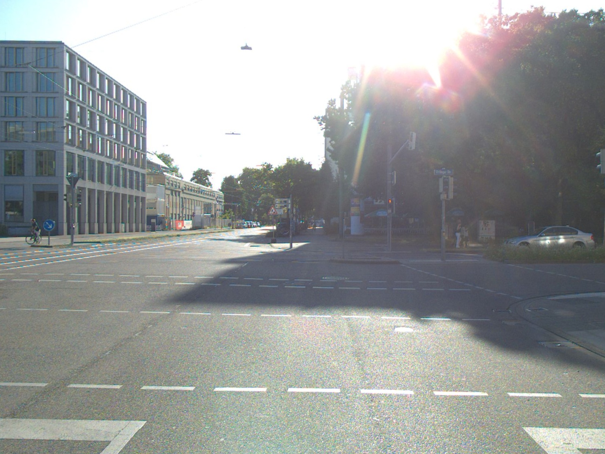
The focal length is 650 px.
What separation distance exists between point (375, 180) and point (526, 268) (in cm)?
2404

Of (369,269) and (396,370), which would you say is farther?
(369,269)

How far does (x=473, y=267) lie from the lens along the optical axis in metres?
22.3

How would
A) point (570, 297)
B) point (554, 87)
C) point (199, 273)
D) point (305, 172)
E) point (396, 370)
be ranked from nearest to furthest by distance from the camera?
point (396, 370) → point (570, 297) → point (199, 273) → point (554, 87) → point (305, 172)

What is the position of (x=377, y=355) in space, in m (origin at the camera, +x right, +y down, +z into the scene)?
(0.92, 1.50, 7.93)

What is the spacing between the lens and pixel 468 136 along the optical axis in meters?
42.2

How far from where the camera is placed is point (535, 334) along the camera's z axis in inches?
380

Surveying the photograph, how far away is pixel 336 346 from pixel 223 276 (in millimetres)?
10435

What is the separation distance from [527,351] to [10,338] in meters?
6.79

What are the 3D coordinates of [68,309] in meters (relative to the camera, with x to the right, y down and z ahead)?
(-4.07, 1.37, 11.63)

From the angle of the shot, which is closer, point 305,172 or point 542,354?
point 542,354

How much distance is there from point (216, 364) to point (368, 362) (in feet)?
5.72

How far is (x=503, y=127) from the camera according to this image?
40578mm

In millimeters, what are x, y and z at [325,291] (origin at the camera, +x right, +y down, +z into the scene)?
(559, 1452, 15426)

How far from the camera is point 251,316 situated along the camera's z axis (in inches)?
437

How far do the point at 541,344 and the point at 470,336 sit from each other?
101 centimetres

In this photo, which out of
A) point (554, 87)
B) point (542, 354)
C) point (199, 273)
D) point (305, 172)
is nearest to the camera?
point (542, 354)

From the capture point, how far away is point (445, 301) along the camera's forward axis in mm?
13670

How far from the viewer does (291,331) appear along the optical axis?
380 inches

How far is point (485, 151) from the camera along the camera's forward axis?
40.9 meters

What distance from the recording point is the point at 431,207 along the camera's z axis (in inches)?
2042

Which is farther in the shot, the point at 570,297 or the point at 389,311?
the point at 570,297

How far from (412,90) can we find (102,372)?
40386mm
